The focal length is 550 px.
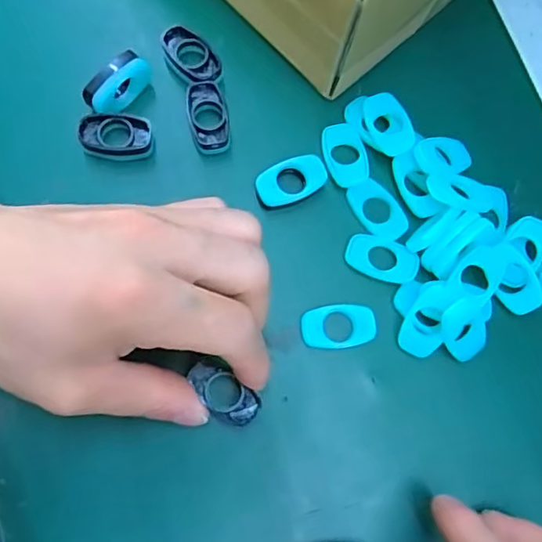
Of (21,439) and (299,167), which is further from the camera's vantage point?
(299,167)

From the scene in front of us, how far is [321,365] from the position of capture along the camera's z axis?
0.24 m

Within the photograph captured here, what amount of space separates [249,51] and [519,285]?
6.77 inches

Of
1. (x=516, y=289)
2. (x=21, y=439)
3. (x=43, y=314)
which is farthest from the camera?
(x=516, y=289)

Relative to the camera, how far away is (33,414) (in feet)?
0.74

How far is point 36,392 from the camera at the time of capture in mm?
182

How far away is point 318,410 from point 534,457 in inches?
3.72

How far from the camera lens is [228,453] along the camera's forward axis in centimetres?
23.4

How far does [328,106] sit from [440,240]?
0.09 metres

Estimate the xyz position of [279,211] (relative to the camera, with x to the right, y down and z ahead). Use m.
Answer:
(0.004, -0.028, 0.256)

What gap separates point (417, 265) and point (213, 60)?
0.445ft

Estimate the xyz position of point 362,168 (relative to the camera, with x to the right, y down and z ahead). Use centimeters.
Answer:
(4.2, -4.8, 25.4)

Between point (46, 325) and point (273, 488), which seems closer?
point (46, 325)

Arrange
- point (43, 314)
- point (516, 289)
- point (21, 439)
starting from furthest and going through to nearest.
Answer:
point (516, 289) > point (21, 439) > point (43, 314)

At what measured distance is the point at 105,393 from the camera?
190 millimetres

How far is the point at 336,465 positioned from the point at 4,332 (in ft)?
0.46

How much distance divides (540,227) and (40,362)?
0.705ft

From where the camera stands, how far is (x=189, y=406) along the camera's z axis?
0.701 ft

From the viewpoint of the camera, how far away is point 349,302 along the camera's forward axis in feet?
0.80

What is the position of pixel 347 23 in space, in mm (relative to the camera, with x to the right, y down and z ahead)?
(31, -99, 219)

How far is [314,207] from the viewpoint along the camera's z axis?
256 mm

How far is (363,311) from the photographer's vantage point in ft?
0.80
